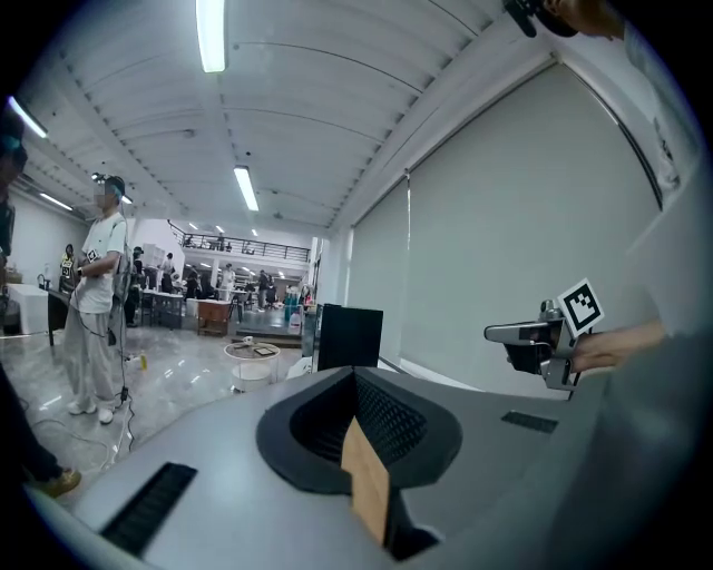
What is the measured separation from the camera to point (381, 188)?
2069 millimetres

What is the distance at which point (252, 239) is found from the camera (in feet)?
13.114

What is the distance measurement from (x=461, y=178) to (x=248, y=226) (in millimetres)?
4021

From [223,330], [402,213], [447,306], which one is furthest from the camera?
[223,330]

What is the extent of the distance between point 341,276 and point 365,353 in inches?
87.50

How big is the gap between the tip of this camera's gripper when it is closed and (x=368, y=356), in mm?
993

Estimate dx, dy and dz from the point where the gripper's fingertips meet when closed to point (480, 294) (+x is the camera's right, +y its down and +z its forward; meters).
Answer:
(0.760, 0.001, 0.761)

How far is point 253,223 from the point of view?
11.200ft

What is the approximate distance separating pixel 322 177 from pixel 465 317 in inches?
100.42

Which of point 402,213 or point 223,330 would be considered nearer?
point 402,213

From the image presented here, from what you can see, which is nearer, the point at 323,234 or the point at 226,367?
the point at 226,367

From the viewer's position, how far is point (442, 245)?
1187 mm

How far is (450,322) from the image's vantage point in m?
1.046

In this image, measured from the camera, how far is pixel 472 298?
91.9 centimetres

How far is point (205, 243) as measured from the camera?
3661mm

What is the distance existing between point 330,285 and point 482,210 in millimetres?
3002

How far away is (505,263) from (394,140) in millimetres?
1643

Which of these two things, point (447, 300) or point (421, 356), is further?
point (421, 356)

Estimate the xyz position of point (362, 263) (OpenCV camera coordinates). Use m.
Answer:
(0.147, -0.342, 2.559)

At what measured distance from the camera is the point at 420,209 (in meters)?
1.449

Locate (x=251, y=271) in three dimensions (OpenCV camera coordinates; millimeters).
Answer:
(-2722, -387, 4107)

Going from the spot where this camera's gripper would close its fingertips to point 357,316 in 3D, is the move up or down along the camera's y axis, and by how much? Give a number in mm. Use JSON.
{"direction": "down", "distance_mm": 136}

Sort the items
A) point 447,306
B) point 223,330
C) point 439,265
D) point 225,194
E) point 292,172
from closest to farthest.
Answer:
point 447,306
point 439,265
point 292,172
point 225,194
point 223,330

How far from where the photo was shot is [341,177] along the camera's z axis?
88.97 inches

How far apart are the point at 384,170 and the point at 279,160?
1.430 metres

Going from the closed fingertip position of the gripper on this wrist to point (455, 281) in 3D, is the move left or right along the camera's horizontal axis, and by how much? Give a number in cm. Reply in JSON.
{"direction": "right", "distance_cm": 69.5}

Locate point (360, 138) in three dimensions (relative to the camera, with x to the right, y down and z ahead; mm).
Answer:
(85, -1672, 1553)
